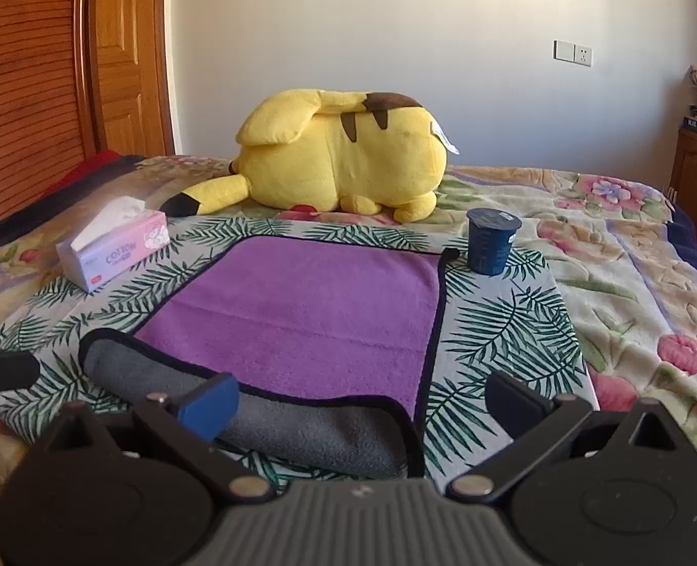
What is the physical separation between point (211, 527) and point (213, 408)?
64 millimetres

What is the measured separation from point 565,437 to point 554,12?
1.71 metres

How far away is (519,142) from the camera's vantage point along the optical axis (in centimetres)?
142.1

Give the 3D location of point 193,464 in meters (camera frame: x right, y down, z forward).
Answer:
(-0.029, 0.034, 0.061)

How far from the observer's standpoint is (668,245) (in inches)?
21.98

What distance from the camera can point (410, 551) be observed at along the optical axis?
41 mm

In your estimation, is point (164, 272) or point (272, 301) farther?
point (164, 272)

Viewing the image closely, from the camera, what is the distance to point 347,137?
0.62 meters

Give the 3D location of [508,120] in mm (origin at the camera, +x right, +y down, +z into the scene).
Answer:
(663, -684, 1386)

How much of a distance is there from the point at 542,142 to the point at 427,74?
56.2cm

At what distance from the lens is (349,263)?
1.496 ft

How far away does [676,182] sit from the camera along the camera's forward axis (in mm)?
1165

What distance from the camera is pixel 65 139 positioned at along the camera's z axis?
72.6cm

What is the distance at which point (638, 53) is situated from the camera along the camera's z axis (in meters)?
1.02

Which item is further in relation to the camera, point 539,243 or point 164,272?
point 539,243

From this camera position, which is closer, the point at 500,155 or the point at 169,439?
the point at 169,439

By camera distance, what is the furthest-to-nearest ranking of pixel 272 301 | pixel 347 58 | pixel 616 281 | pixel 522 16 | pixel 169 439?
1. pixel 347 58
2. pixel 522 16
3. pixel 616 281
4. pixel 272 301
5. pixel 169 439

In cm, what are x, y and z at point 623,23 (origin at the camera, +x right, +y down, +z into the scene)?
(112.8, -109.3, 97.9)

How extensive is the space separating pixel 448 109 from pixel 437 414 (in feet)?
4.86

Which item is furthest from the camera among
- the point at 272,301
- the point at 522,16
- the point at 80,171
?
the point at 522,16

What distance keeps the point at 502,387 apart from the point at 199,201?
61.6cm

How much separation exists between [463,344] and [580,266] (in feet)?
0.98

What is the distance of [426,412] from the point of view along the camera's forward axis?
10.52 inches
